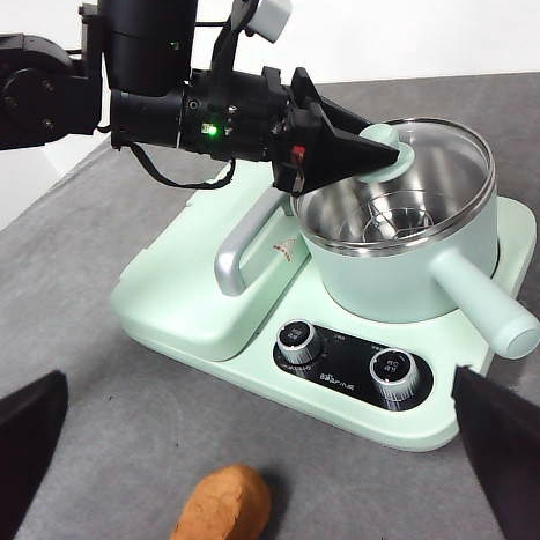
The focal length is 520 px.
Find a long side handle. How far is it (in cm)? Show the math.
Location: (510, 328)
Opposite edges: (437, 257), (531, 351)
Span in pixels = √((531 − 437)² + (351 − 257)²) = 133 px
True span ≈ 8.6 cm
Distance = focal length × true span / span in pixels = 520 × 8.6 / 133 = 33.6 cm
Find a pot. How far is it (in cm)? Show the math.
Location: (402, 242)
Opposite edges: (321, 276), (495, 227)
Span in pixels = √((495 − 321)² + (276 − 227)²) = 181 px
True span ≈ 13.8 cm
Distance = focal length × true span / span in pixels = 520 × 13.8 / 181 = 39.6 cm
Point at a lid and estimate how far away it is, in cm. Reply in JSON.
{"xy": [409, 204], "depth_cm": 43.0}
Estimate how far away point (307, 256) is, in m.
0.511
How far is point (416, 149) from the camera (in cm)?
43.1
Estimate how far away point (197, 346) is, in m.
0.456
